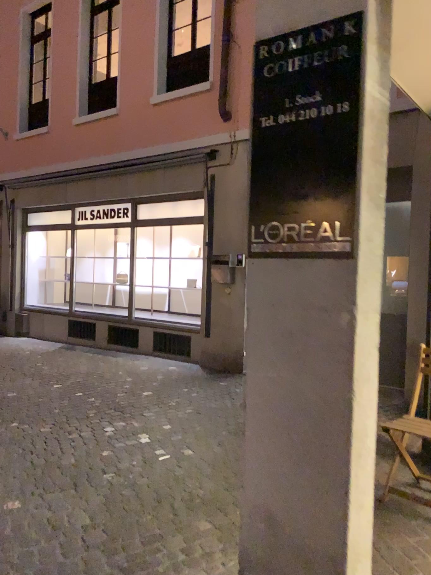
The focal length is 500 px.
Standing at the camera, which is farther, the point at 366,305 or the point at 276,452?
the point at 276,452

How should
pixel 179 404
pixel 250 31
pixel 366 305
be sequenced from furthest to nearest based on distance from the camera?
pixel 179 404, pixel 250 31, pixel 366 305

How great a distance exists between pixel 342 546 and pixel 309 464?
22cm

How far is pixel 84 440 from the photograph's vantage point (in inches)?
157

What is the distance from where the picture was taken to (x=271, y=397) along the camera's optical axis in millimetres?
1492

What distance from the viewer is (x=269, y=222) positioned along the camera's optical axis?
148 cm

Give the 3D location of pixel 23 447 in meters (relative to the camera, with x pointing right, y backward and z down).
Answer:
(-1.46, -3.81, 1.21)

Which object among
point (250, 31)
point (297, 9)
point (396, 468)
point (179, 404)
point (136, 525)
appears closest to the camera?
point (297, 9)

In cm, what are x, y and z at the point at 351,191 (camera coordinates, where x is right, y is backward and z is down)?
(36, -133, -25)

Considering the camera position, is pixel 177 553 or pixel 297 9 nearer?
pixel 297 9

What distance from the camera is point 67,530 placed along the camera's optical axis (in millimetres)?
2614

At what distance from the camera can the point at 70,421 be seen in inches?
175

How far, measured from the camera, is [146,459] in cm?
360

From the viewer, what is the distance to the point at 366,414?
1.39 meters

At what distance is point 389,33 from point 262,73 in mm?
679

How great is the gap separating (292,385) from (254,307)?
25 cm

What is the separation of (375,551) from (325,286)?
156 cm

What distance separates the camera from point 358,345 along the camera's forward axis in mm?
1348

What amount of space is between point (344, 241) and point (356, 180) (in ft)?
0.54

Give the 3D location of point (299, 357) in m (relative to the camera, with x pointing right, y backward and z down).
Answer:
(0.24, -1.44, 0.20)

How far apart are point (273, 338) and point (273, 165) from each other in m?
0.51

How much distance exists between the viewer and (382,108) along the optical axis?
1.34 meters
